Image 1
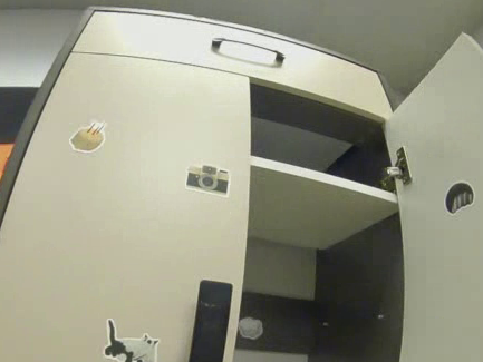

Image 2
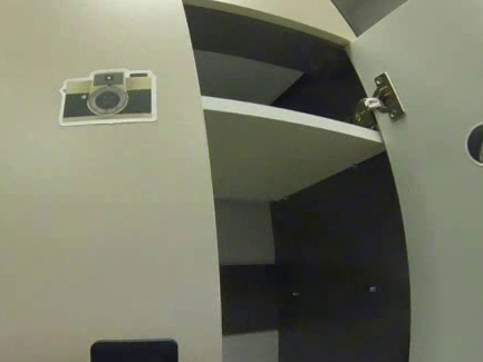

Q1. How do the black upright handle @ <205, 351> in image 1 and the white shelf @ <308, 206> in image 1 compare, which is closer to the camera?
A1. the black upright handle

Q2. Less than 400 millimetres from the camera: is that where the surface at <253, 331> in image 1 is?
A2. no

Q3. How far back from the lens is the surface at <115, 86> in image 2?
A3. 199 millimetres

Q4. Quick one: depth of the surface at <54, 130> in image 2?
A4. 173 millimetres

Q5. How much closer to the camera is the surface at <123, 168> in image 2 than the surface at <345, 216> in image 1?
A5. 399 millimetres

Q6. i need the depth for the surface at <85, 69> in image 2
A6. 198 millimetres

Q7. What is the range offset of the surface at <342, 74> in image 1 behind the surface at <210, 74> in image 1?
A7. 114 millimetres

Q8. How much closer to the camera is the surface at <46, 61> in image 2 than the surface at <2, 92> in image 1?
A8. 791 millimetres

